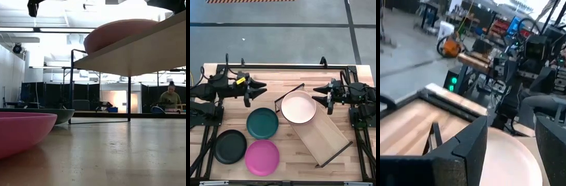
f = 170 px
The pink plate located at x=507, y=158 within 600 mm of the fingers' ends? Write 1 for yes and 0 for no. Answer: 1
